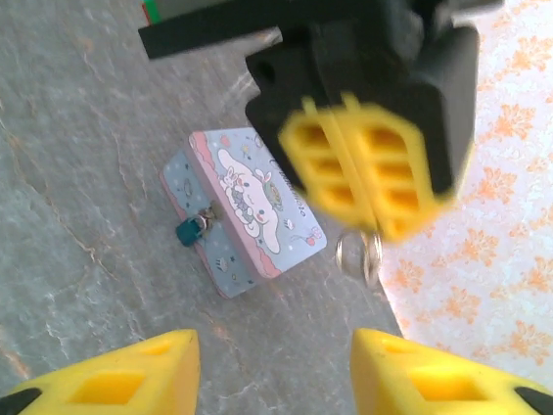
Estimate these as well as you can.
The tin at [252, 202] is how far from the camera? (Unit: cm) Approximately 41.4 cm
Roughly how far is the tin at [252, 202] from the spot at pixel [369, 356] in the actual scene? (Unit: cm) Approximately 34.0 cm
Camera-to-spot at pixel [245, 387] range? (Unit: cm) Approximately 39.0 cm
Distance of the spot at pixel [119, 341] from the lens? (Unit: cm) Approximately 33.1 cm
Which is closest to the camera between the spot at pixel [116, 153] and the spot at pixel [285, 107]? The spot at pixel [285, 107]
